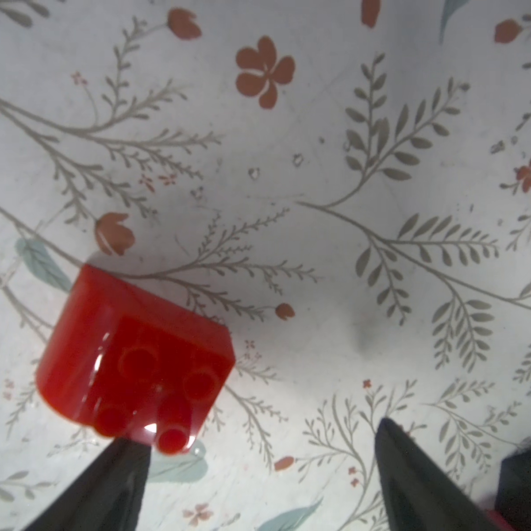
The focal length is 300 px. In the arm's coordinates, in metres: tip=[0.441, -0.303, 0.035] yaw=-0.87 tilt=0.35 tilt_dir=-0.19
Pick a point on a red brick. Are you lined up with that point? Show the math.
Red brick: pixel (135, 359)
Where the gripper would land: (248, 400)
Gap right in the picture ≈ -0.033 m
Gap up in the picture ≈ 0.034 m
Picture right, in the arm's axes = (cos(yaw), sin(yaw)) = (cos(-0.87), sin(-0.87)) = (0.645, -0.764)
Picture up, in the arm's axes = (-sin(yaw), cos(yaw)) = (0.764, 0.645)
Move = gap right × picture right + gap up × picture up = -0.033 × (0.645, -0.764) + 0.034 × (0.764, 0.645) = (0.005, 0.047) m
New position = tip + move = (0.441, -0.303) + (0.005, 0.047) = (0.446, -0.256) m
Length of the move = √(0.005² + 0.047²) = 0.047 m
Lined up (within 0.02 m)? 0.047 ≥ 0.02, so no
